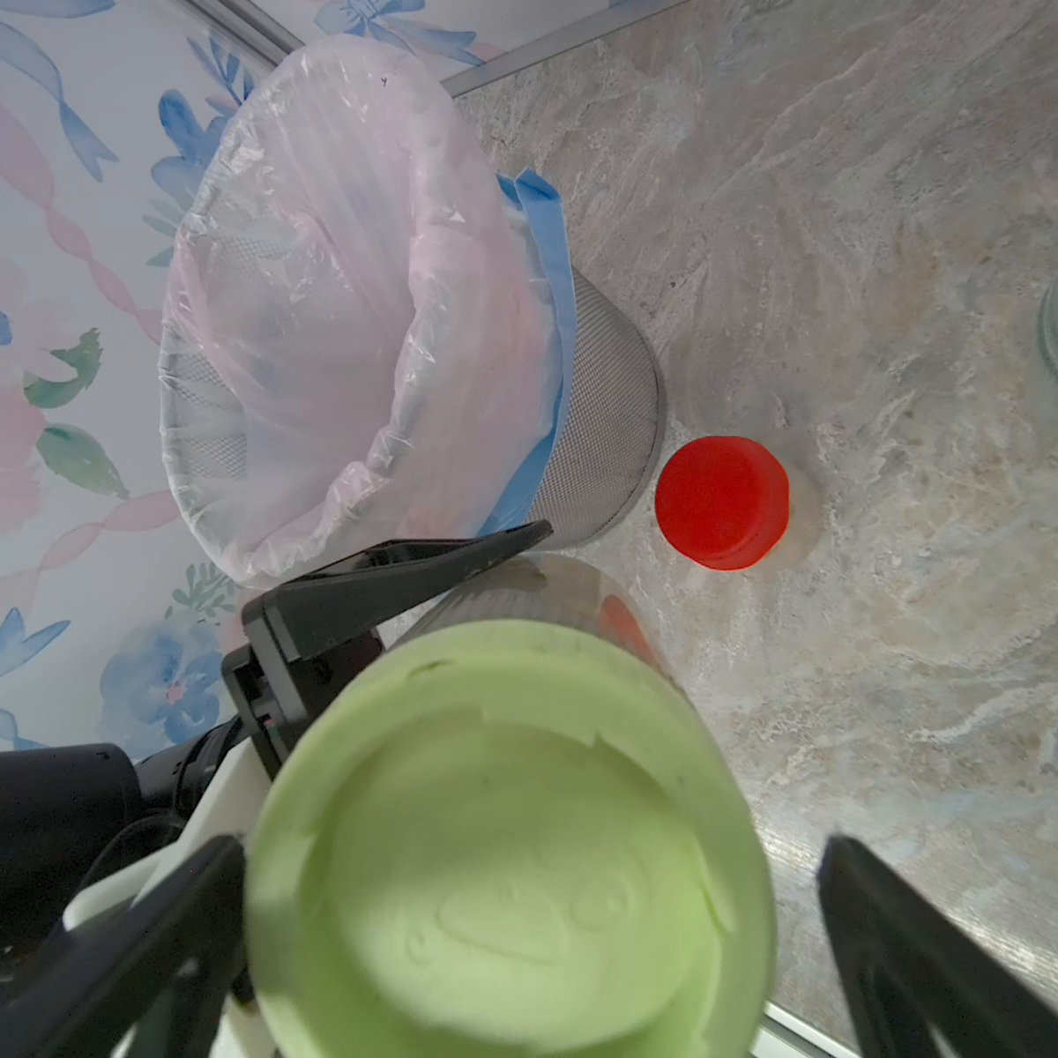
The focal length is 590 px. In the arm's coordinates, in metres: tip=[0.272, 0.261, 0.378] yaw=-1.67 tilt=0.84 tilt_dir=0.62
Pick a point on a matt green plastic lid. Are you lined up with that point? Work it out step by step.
Matt green plastic lid: at (510, 890)
Where the gripper would land if lowered straight down: (545, 867)
Offset right in the image ≈ 0.001 m
Offset up in the image ≈ 0.000 m
Image right, in the arm's axes = (cos(yaw), sin(yaw)) = (cos(-1.67), sin(-1.67)) = (-0.099, -0.995)
Image up, in the arm's axes = (-sin(yaw), cos(yaw)) = (0.995, -0.099)
Move = offset right × image right + offset up × image up = 0.001 × (-0.099, -0.995) + 0.000 × (0.995, -0.099) = (0.000, -0.001) m
Target = tip + move = (0.272, 0.261) + (0.000, -0.001) = (0.272, 0.260) m
Length of the move = √(0.000² + (-0.001)²) = 0.001 m
Lined up (within 0.02 m)? 0.001 < 0.02, so yes
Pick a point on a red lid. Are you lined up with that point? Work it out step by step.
Red lid: at (722, 494)
Where the gripper would land if lowered straight down: (545, 867)
Offset right in the image ≈ -0.051 m, ignoring height (the point only appears right of the landing spot because of the viewpoint)
Offset up in the image ≈ 0.099 m
Image right, in the arm's axes = (cos(yaw), sin(yaw)) = (cos(-1.67), sin(-1.67)) = (-0.099, -0.995)
Image up, in the arm's axes = (-sin(yaw), cos(yaw)) = (0.995, -0.099)
Move = offset right × image right + offset up × image up = -0.051 × (-0.099, -0.995) + 0.099 × (0.995, -0.099) = (0.104, 0.041) m
Target = tip + move = (0.272, 0.261) + (0.104, 0.041) = (0.376, 0.302) m
Length of the move = √(0.104² + 0.041²) = 0.112 m
Lined up (within 0.02 m)? 0.112 ≥ 0.02, so no
